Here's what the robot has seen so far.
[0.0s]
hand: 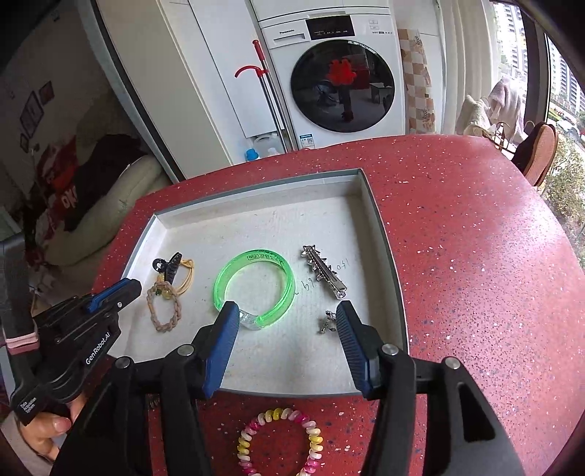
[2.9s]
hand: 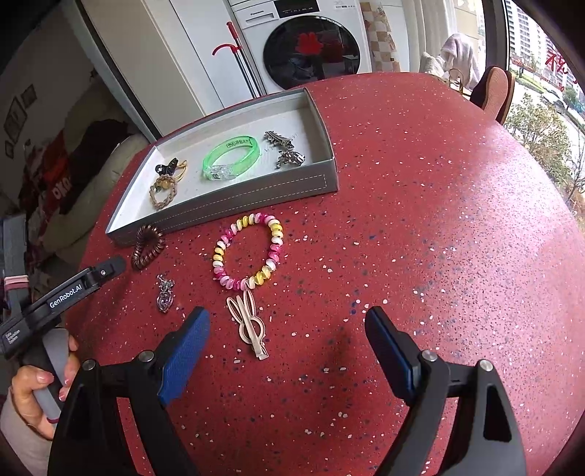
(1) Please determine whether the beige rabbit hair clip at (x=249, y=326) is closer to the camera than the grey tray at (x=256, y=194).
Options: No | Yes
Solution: Yes
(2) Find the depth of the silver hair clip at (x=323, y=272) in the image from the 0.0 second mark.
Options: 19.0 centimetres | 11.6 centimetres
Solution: 19.0 centimetres
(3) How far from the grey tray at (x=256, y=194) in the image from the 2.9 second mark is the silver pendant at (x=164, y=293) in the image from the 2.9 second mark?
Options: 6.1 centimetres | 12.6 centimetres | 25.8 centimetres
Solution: 12.6 centimetres
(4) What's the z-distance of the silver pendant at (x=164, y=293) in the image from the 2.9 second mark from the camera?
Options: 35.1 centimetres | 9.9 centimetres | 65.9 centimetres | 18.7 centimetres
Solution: 18.7 centimetres
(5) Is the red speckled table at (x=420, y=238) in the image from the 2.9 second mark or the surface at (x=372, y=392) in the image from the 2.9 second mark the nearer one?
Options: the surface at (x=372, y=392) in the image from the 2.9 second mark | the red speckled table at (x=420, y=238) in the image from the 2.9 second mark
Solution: the surface at (x=372, y=392) in the image from the 2.9 second mark
